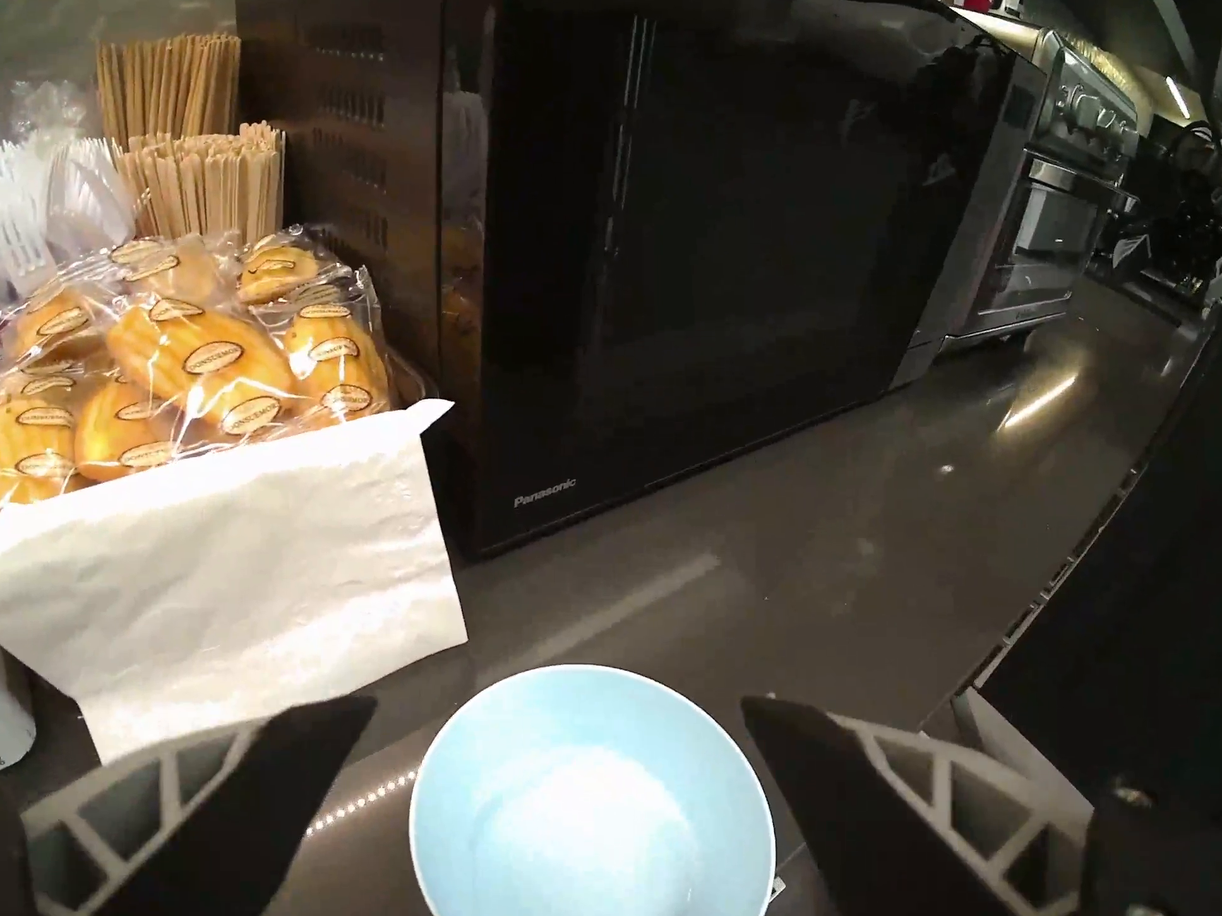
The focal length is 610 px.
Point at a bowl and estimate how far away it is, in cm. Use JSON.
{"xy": [589, 836], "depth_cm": 23.1}
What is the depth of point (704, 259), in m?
0.291
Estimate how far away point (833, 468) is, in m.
0.450
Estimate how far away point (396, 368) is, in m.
0.289
